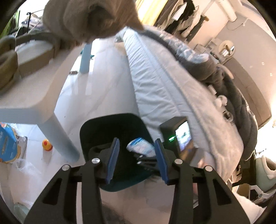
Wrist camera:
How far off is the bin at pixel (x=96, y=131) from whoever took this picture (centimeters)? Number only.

33.1

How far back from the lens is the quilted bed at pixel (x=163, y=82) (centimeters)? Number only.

38.9

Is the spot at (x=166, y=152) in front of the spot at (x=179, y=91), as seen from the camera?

yes

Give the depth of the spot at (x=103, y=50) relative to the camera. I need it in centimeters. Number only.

103.8

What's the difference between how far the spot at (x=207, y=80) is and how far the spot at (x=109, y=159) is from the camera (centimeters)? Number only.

35.9

